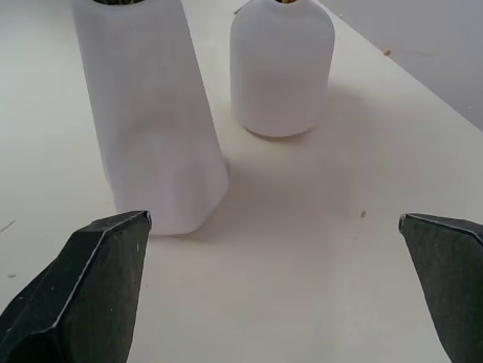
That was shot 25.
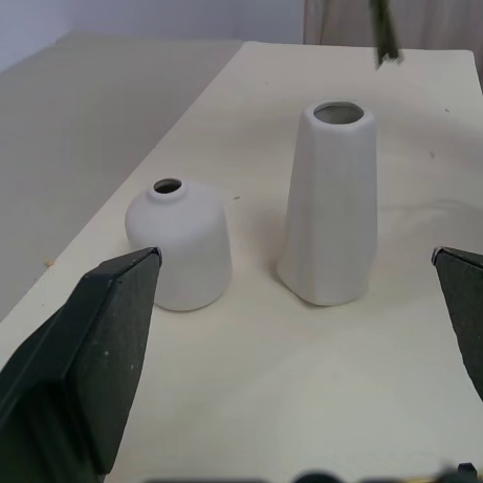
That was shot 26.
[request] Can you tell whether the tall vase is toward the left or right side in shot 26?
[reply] right
